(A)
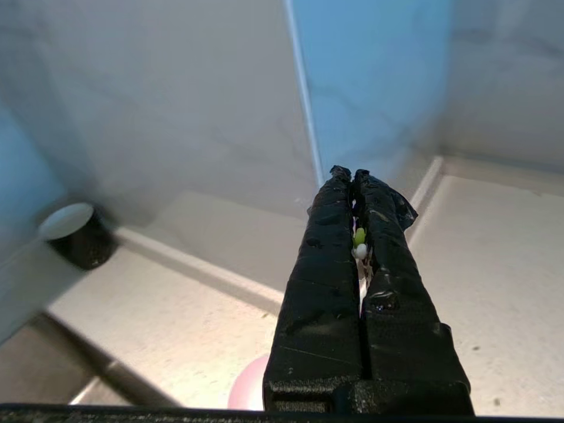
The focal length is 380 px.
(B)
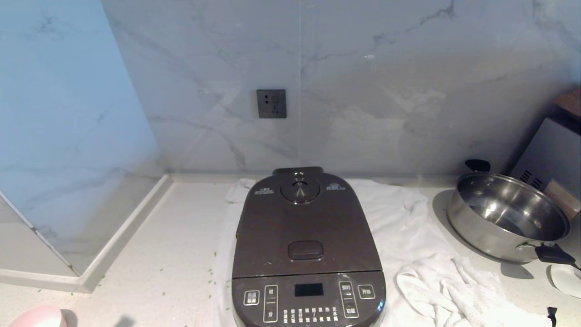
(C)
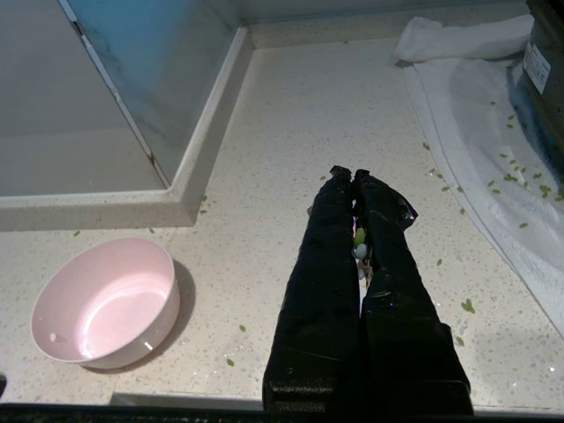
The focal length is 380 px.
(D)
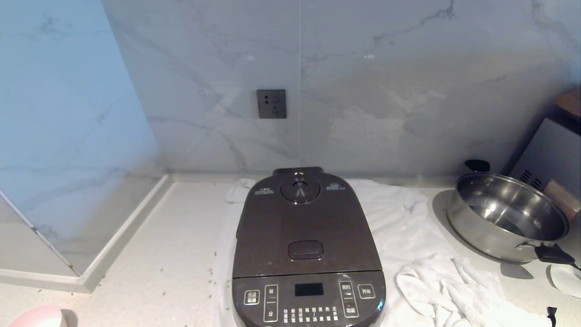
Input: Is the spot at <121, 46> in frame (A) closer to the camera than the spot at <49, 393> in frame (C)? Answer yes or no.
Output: no
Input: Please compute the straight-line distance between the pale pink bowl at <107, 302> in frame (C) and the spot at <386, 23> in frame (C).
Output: about 59.1 cm
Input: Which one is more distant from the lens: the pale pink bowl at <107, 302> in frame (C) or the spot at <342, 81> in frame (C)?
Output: the spot at <342, 81> in frame (C)
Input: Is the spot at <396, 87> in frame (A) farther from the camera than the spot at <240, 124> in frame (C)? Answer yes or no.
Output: no
